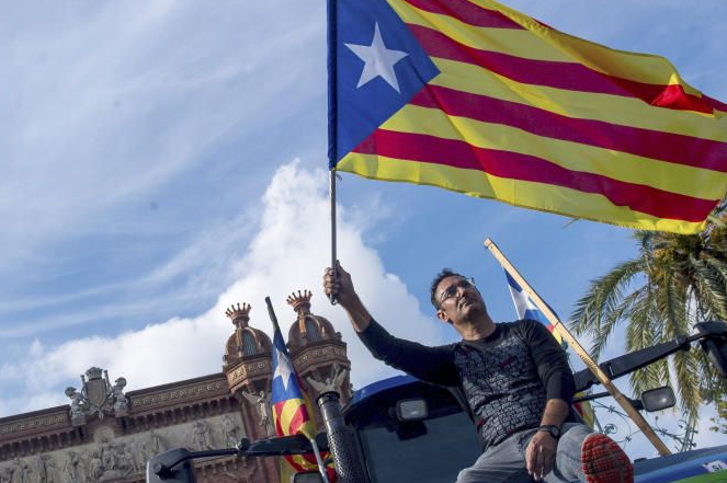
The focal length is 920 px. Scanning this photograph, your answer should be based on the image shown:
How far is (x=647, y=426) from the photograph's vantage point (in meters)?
6.43

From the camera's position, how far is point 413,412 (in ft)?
15.3

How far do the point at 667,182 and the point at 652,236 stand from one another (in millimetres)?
9142

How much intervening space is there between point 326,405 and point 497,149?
1.78 metres

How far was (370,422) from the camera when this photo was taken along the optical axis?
4.98m

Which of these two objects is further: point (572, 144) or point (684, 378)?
point (684, 378)

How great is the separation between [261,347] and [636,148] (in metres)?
22.0

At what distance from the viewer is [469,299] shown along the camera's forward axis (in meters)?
3.98

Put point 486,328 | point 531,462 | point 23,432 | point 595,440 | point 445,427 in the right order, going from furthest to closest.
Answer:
point 23,432
point 445,427
point 486,328
point 531,462
point 595,440

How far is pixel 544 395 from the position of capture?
3.68 meters

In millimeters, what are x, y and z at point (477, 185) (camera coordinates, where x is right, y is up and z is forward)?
(620, 304, 5082)

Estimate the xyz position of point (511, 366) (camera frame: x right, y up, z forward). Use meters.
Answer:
(0.60, -0.51, 3.75)

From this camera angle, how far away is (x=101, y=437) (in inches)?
1005

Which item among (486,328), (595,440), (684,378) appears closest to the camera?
(595,440)

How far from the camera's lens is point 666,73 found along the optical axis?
553 centimetres

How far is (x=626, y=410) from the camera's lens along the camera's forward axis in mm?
5946

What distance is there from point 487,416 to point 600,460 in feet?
3.53

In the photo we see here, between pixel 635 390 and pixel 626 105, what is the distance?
32.2 ft

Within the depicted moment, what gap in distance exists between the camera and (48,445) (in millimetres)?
25489

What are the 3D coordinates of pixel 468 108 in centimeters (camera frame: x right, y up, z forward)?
(59, 75, 526)

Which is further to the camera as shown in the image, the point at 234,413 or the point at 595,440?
the point at 234,413

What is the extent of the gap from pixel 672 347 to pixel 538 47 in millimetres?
2055

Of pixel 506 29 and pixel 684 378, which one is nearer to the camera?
pixel 506 29
